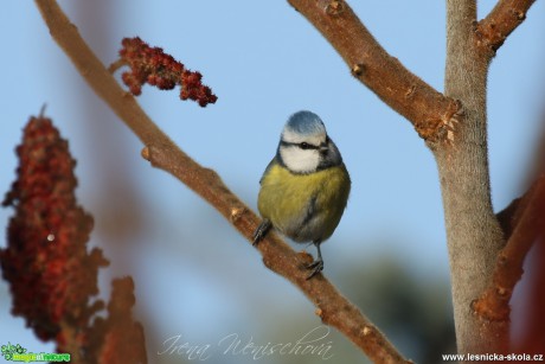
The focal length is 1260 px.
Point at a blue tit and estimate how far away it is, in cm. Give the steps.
Position in the image: (303, 185)
Opposite edges: (307, 278), (308, 112)
Size in the image = sqrt((308 - 307)^2 + (278 - 112)^2) = 166 px
True size ≈ 9.6 cm
Distance = focal length * true size / size in the image = 1260 * 9.6 / 166 = 72.9 cm
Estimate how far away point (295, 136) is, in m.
0.718
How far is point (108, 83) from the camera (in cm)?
40.1
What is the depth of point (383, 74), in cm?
49.5
